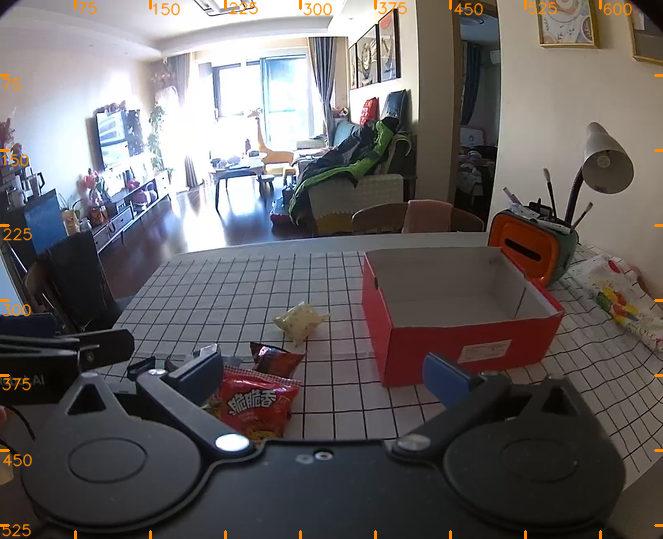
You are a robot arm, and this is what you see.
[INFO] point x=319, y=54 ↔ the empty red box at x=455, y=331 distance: 4.88 m
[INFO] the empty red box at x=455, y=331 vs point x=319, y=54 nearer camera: the empty red box at x=455, y=331
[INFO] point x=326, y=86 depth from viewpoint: 4.04 m
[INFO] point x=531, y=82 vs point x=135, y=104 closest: point x=531, y=82
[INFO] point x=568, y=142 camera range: 0.73 m
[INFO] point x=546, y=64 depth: 0.69 m
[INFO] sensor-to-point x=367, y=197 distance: 2.10 m
